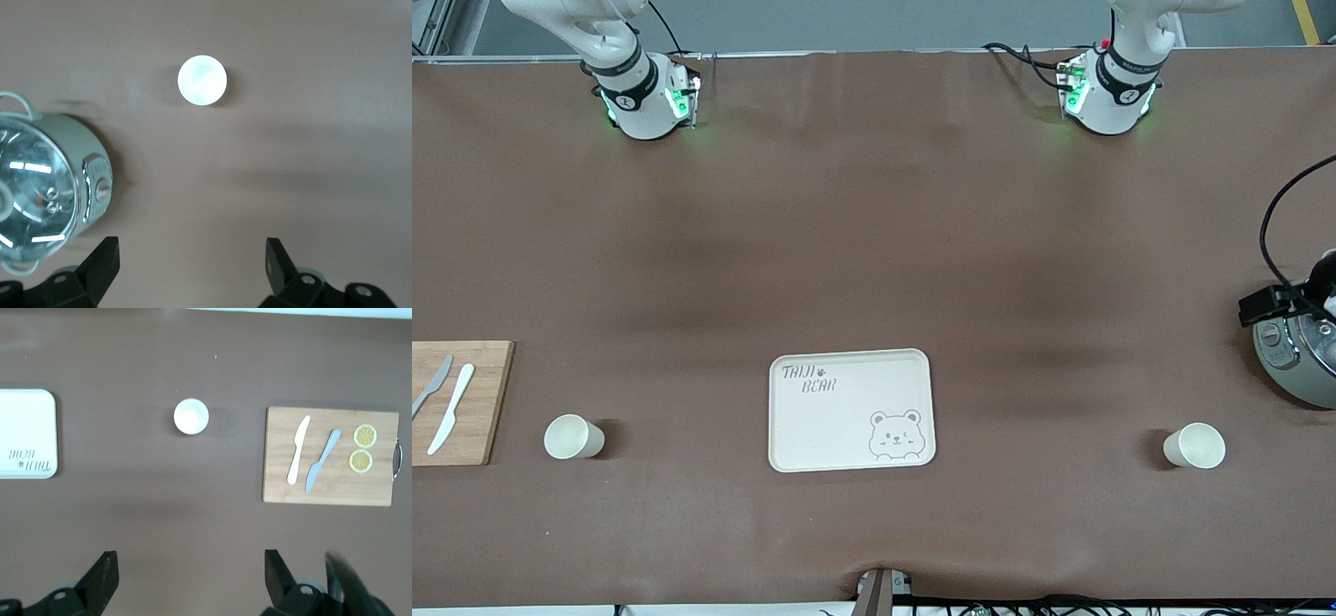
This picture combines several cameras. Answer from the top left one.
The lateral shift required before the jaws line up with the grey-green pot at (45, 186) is 0.297 meters to the left.
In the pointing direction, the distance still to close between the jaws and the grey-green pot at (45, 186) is 0.301 meters.
